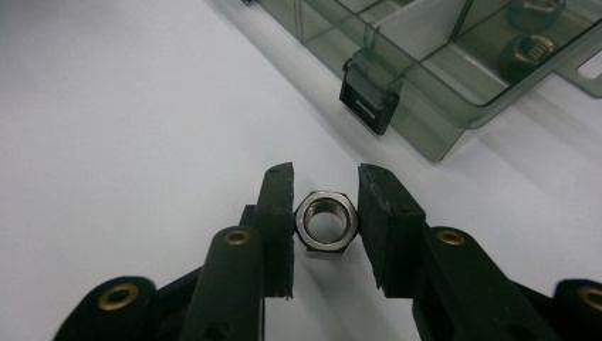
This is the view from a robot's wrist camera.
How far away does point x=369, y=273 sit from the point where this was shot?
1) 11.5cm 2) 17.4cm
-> 1)
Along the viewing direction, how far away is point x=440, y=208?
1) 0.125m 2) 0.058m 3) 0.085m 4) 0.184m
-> 1)
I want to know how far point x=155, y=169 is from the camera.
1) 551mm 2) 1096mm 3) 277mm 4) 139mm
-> 4)
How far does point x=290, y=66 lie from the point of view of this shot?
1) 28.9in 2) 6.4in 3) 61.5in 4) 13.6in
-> 2)
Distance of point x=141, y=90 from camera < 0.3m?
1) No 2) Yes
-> 2)
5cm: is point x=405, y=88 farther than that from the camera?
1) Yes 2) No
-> 1)
